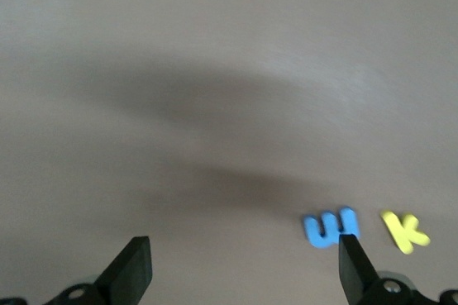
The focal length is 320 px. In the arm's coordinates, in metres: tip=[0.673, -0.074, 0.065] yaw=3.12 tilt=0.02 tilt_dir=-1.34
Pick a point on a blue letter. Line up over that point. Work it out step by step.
Blue letter: pixel (318, 240)
Where the gripper would land: (251, 196)
Error right in the picture ≈ 0.049 m
Error up in the picture ≈ -0.030 m
Picture right, in the arm's axes = (cos(yaw), sin(yaw)) = (cos(3.12), sin(3.12)) = (-1.000, 0.022)
Picture up, in the arm's axes = (-sin(yaw), cos(yaw)) = (-0.022, -1.000)
Move = error right × picture right + error up × picture up = 0.049 × (-1.000, 0.022) + (-0.030) × (-0.022, -1.000) = (-0.048, 0.031) m
Target = tip + move = (0.673, -0.074) + (-0.048, 0.031) = (0.625, -0.043) m
Length of the move = √((-0.048)² + 0.031²) = 0.057 m
Lined up to begin with (within 0.02 m)? 0.057 ≥ 0.02, so no
